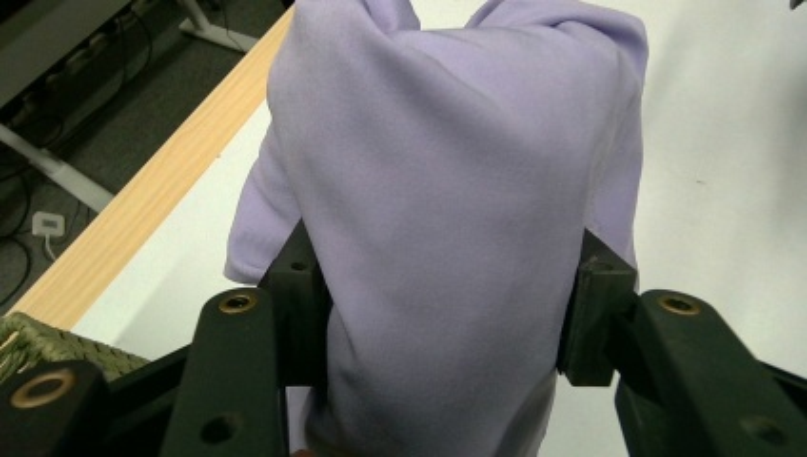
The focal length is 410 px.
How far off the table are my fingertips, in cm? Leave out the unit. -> 16.6
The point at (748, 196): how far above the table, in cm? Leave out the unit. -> 0.0
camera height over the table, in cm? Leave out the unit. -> 26.8
